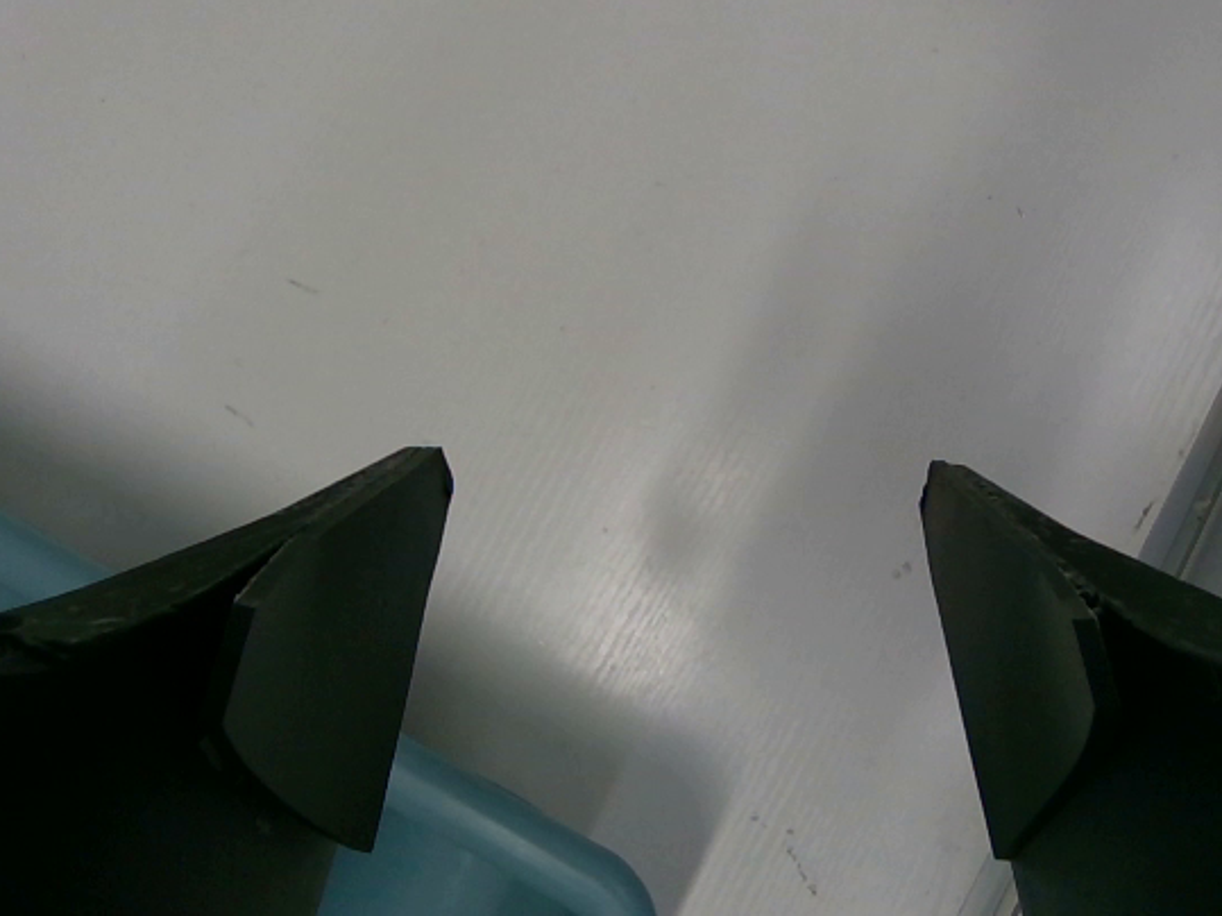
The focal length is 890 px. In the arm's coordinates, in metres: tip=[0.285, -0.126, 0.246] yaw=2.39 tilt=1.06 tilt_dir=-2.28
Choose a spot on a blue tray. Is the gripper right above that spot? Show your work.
Blue tray: at (470, 819)
Going straight down, the gripper lands at: (741, 513)
Error right in the picture: about -0.081 m
Error up in the picture: about -0.101 m
Picture right, in the arm's axes = (cos(yaw), sin(yaw)) = (cos(2.39), sin(2.39)) = (-0.731, 0.683)
Picture up, in the arm's axes = (-sin(yaw), cos(yaw)) = (-0.683, -0.731)
Move = error right * picture right + error up * picture up = -0.081 * (-0.731, 0.683) + (-0.101) * (-0.683, -0.731) = (0.128, 0.019) m
Goal = tip + move = (0.285, -0.126) + (0.128, 0.019) = (0.413, -0.107) m
Length of the move = sqrt(0.128^2 + 0.019^2) = 0.129 m
Lined up (within 0.02 m)? 0.129 >= 0.02, so no
